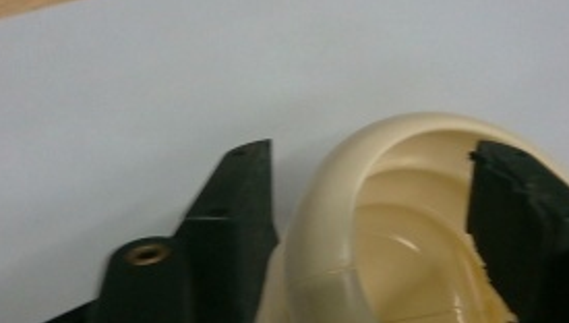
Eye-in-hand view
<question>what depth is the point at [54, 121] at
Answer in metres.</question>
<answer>Close to 0.221 metres.</answer>
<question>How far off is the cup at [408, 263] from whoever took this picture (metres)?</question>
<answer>The depth is 0.194 metres.</answer>
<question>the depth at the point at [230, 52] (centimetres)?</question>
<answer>Roughly 26.0 centimetres.</answer>
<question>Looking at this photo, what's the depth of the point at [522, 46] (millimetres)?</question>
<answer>It's 311 millimetres away.</answer>
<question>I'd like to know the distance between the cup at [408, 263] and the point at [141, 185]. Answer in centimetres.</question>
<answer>Close to 12.6 centimetres.</answer>
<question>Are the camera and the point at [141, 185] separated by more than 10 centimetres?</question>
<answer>yes</answer>
